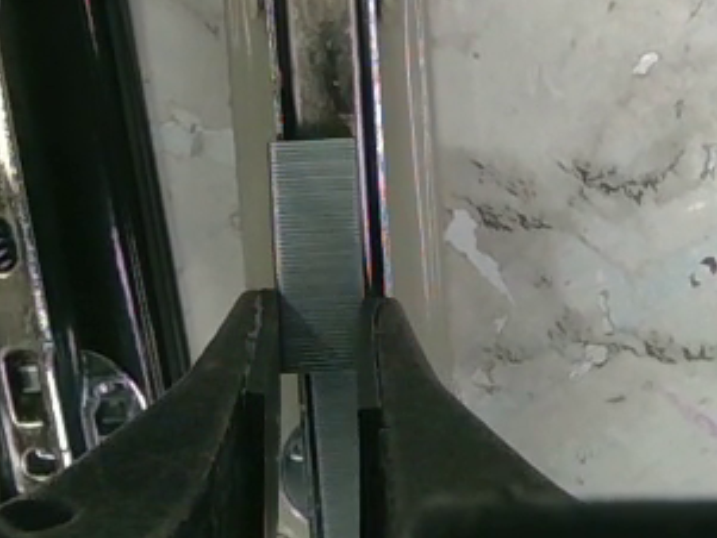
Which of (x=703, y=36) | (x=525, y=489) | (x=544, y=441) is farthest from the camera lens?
(x=544, y=441)

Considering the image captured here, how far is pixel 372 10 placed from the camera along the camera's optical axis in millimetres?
147

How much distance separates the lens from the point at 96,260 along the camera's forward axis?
175 millimetres

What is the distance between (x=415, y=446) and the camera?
0.091m

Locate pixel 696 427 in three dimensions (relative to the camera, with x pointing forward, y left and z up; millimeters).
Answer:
(200, -65, -30)

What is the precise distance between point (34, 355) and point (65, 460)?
0.019 metres

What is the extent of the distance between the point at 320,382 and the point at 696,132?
0.079 meters

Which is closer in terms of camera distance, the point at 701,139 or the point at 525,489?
the point at 525,489

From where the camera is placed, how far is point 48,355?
0.165 meters

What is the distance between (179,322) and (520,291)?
63mm

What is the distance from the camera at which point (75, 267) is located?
6.81 inches

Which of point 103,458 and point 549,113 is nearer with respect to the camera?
point 103,458

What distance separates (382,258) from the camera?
15.6cm

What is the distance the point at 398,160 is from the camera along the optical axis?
6.80 inches

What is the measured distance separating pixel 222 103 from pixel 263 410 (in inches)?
3.45

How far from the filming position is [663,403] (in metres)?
0.198

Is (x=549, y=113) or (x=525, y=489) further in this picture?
(x=549, y=113)

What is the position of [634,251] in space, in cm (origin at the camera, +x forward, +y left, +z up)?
(18.7, -5.0, 0.3)

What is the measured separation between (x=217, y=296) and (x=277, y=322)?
6.0cm

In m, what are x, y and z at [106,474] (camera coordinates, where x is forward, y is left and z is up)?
(0.085, 0.020, -0.017)

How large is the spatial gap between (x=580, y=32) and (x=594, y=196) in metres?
0.030

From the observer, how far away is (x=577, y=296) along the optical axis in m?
0.191

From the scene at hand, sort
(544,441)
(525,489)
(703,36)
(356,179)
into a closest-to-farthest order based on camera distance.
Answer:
(525,489), (356,179), (703,36), (544,441)
